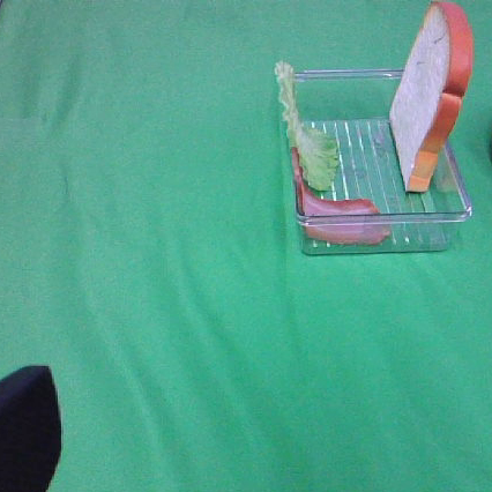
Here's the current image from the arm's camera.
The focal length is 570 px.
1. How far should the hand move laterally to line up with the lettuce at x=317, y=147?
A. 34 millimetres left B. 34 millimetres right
B. 34 millimetres right
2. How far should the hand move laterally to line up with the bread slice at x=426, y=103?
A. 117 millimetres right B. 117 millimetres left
A. 117 millimetres right
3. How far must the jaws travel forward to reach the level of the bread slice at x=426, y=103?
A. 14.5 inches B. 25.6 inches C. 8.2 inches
A. 14.5 inches
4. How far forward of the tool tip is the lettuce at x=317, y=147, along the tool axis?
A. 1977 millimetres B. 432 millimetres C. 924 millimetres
B. 432 millimetres
